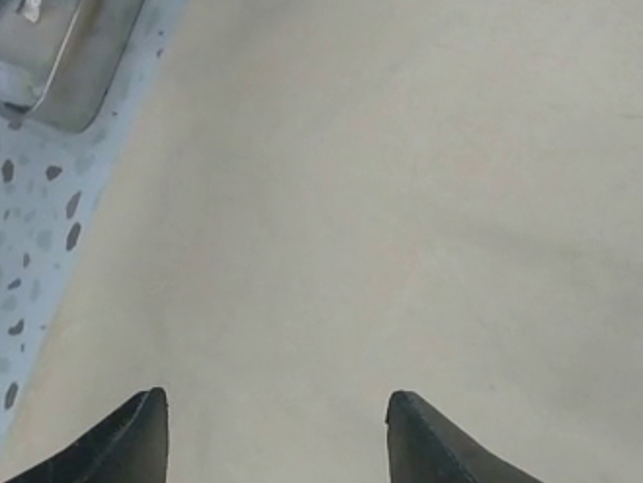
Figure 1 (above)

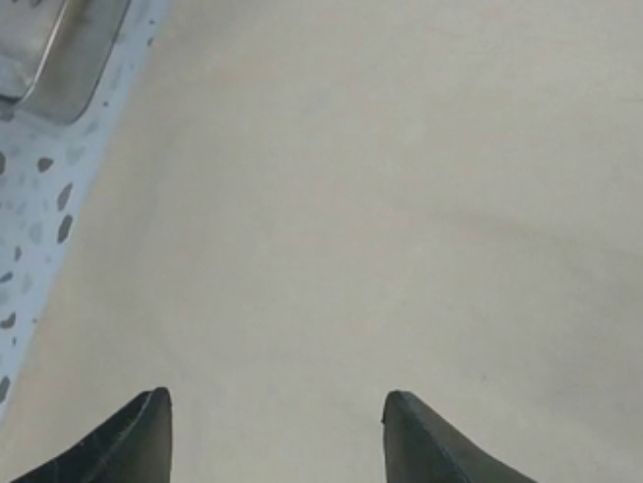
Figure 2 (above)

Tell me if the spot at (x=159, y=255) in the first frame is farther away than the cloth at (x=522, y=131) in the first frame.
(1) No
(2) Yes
(2) Yes
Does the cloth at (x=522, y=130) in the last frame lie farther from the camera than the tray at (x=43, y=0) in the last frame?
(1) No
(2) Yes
(1) No
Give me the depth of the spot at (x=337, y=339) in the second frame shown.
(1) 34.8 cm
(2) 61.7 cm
(1) 34.8 cm
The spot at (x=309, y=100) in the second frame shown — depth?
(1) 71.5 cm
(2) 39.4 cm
(2) 39.4 cm
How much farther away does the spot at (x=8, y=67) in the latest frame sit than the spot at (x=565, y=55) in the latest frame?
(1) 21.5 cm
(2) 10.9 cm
(1) 21.5 cm
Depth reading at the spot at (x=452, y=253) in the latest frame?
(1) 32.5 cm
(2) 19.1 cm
(1) 32.5 cm
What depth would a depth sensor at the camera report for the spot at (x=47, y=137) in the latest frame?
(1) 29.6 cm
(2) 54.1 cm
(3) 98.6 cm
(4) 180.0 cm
(2) 54.1 cm
